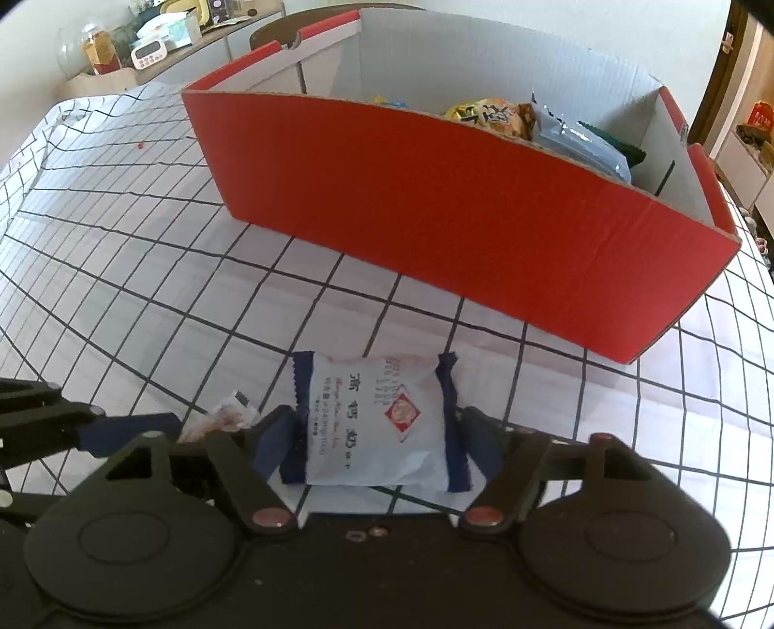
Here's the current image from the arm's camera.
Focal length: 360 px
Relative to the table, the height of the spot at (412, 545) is ten centimetres.
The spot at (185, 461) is nine centimetres above the table.
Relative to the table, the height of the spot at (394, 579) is eleven centimetres.
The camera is seventeen centimetres above the table.
